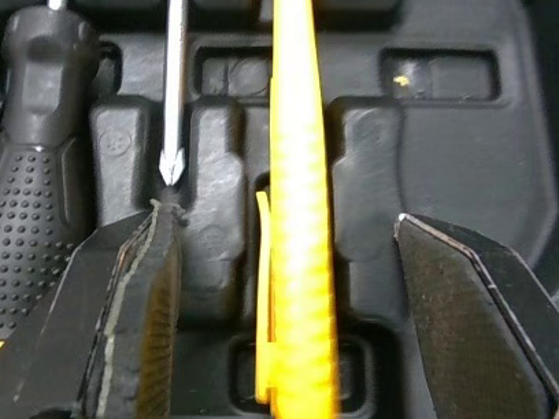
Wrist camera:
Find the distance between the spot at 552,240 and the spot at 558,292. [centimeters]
Around 1.4 cm
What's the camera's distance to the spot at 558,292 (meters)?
Around 0.110 m
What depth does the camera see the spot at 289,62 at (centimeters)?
Around 11.4 cm
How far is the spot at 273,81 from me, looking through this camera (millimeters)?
Around 116 mm
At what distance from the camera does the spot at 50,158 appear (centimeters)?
Around 10.3 cm
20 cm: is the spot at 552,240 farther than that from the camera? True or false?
False
